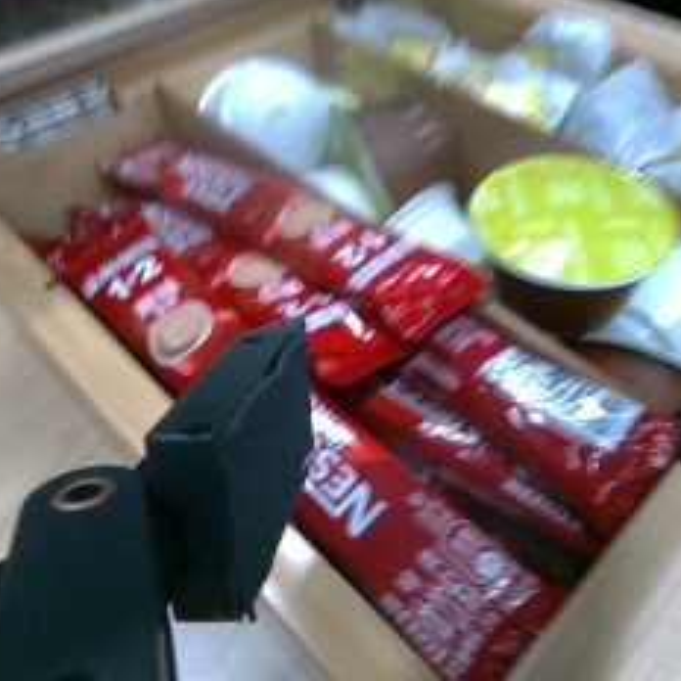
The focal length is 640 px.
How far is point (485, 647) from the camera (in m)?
0.11
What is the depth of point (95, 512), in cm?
6.0
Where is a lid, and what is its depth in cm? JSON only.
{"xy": [573, 218], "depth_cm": 16.0}
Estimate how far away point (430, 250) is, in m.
0.15
